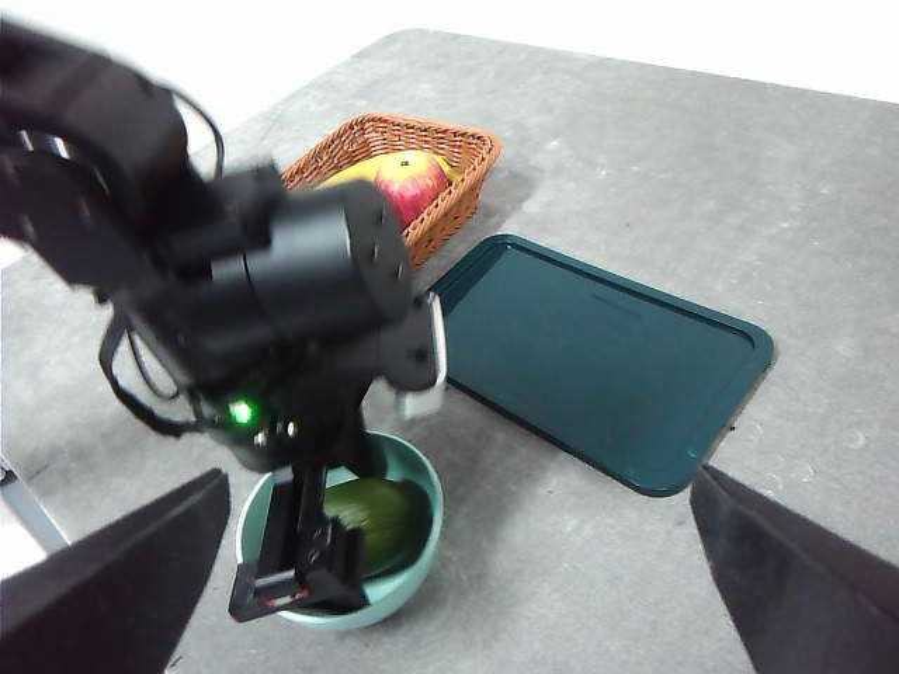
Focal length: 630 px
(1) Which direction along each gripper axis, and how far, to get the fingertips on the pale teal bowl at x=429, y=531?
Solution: 20 millimetres to the left, 175 millimetres down and 208 millimetres forward
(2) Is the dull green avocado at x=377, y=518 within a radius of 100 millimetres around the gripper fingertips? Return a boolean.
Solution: false
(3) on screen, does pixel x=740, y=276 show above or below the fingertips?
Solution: above
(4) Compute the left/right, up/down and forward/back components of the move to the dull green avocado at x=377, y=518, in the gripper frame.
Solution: 48 millimetres to the left, 154 millimetres down and 192 millimetres forward
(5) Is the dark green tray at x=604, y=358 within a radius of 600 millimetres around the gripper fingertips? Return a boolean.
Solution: true
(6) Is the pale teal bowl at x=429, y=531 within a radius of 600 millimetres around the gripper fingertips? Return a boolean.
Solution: true
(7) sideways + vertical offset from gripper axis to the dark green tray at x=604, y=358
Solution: 108 millimetres to the right and 117 millimetres down
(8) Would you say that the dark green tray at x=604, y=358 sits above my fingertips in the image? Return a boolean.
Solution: true
